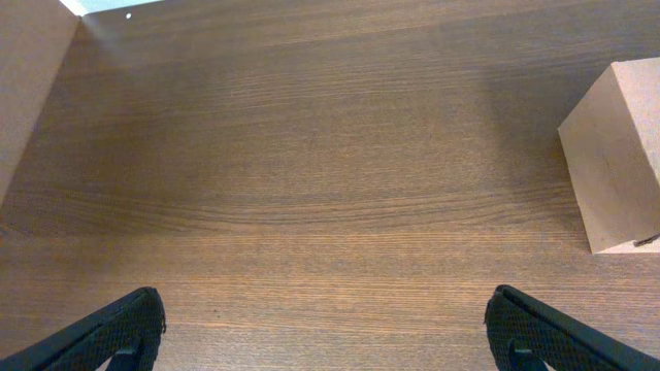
<question>Is the box located at column 611, row 127 beyond where the jaws end up after a 3 inches advance along their pointing direction?</question>
<answer>yes</answer>
<question>Does the box located at column 611, row 127 appear on the left or right relative to the tool tip?</question>
<answer>right</answer>
